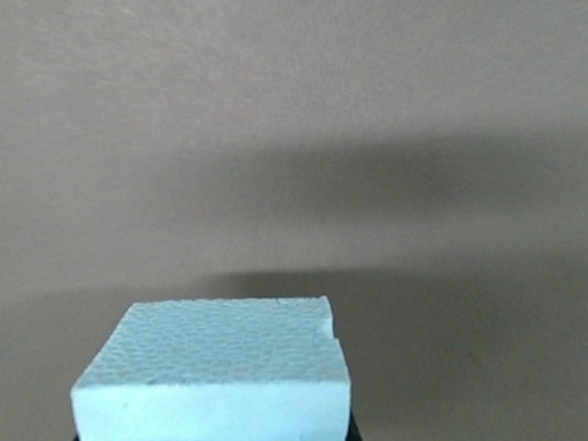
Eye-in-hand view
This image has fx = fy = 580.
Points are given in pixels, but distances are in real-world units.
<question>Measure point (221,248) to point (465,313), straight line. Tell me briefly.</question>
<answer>It comes to 9.5 cm.</answer>
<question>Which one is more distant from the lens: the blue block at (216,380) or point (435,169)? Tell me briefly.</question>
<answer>Point (435,169).</answer>
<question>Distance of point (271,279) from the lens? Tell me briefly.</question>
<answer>Maybe 21.7 cm.</answer>
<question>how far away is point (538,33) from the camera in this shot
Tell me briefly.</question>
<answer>About 20.1 cm from the camera.</answer>
